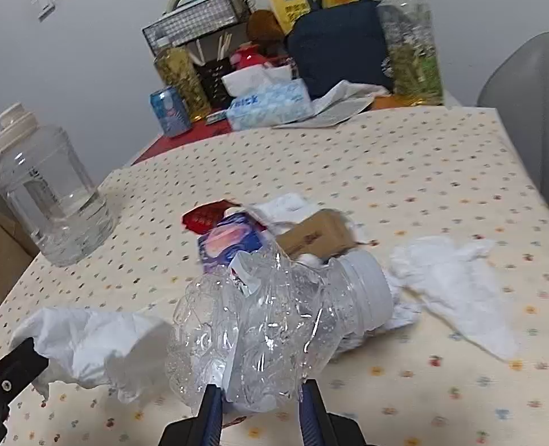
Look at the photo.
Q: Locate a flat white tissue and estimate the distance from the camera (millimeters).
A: x=458, y=282, 209 millimeters
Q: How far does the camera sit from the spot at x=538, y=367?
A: From where the picture was taken, the spot at x=538, y=367 is about 153 millimeters away.
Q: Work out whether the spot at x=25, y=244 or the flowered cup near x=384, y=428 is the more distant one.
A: No flowered cup in view, so I can't say.
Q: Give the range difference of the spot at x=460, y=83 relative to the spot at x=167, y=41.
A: The additional distance from the camera to the spot at x=460, y=83, beyond the spot at x=167, y=41, is 117 millimeters.
